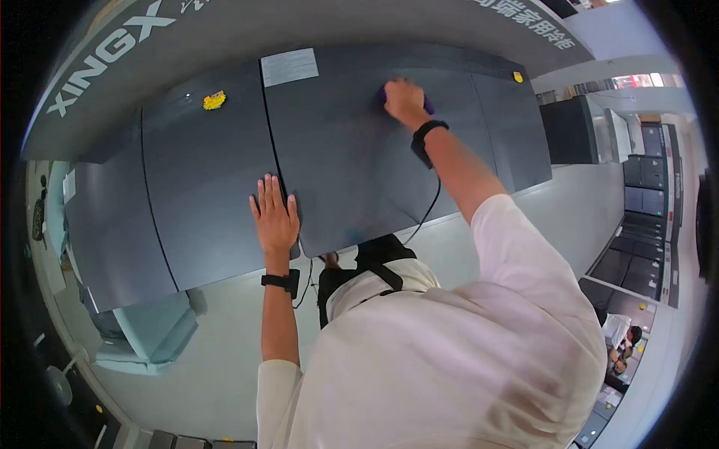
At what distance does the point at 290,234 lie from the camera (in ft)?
1.56

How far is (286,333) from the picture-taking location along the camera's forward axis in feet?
1.30

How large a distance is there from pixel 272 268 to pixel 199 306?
4.054 feet

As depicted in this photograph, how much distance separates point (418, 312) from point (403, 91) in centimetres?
42.9

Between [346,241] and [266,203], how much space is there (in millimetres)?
205

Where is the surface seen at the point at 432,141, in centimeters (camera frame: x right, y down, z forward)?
(11.8, -14.6, 36.0)

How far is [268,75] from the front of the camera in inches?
16.91

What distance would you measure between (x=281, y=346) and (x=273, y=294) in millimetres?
107

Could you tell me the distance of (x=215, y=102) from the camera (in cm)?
40.1

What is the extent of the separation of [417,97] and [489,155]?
0.34 meters

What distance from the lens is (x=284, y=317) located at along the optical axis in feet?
1.35

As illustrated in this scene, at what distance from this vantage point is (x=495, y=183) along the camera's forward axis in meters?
0.29

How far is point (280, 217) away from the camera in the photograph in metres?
0.46

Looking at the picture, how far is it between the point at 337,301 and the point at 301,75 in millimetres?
558

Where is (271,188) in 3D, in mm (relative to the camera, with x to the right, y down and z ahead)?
(-198, -83, 463)

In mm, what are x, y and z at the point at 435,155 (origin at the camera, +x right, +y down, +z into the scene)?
(121, -120, 362)

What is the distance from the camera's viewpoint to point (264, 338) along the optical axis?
1.229 ft

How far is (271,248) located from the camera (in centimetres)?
45.7
